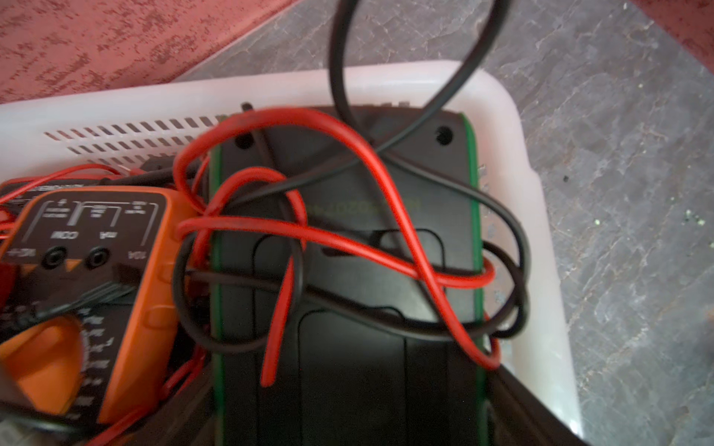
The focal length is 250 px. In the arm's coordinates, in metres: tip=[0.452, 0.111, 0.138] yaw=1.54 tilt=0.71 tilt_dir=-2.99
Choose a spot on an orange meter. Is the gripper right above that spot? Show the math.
Orange meter: at (85, 363)
Spot straight below the gripper: (354, 361)
Error right in the image: about -0.098 m
Error up in the image: about -0.002 m
Image right, in the arm's axes = (cos(yaw), sin(yaw)) = (cos(1.54), sin(1.54)) = (0.031, 1.000)
Image up, in the arm's axes = (-sin(yaw), cos(yaw)) = (-1.000, 0.031)
Move = error right * image right + error up * image up = -0.098 * (0.031, 1.000) + (-0.002) * (-1.000, 0.031) = (-0.001, -0.098) m
New position = tip + move = (0.452, 0.111) + (-0.001, -0.098) = (0.451, 0.013) m
Length of the move = sqrt((-0.001)^2 + (-0.098)^2) = 0.098 m
Lined up (within 0.02 m)? 0.098 >= 0.02, so no
